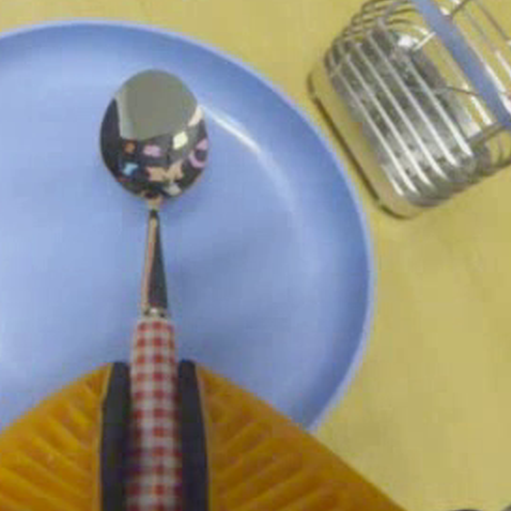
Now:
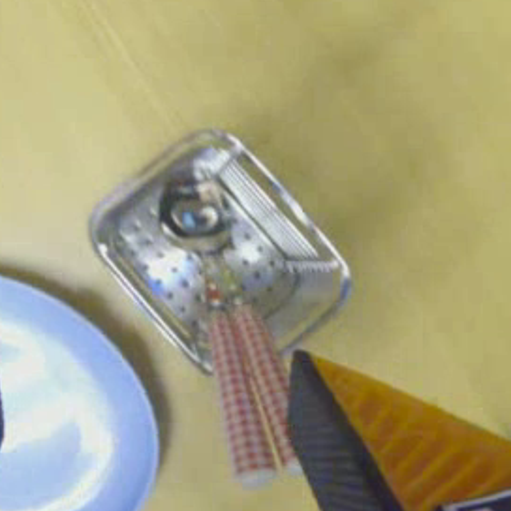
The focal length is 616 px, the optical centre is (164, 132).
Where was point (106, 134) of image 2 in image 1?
out of view
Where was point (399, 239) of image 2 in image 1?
out of view
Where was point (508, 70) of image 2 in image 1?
out of view
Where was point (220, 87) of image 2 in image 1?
out of view
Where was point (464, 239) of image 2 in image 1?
out of view
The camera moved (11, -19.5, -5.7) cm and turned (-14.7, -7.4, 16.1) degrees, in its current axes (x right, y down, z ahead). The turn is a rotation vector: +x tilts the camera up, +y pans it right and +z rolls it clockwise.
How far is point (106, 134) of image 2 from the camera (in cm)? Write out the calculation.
Same point in image 1: out of view, so can't triangulate
Depth by eye ≈ 35.1 cm
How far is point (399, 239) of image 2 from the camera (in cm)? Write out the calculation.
Same point in image 1: out of view, so can't triangulate
Depth by eye ≈ 33.5 cm
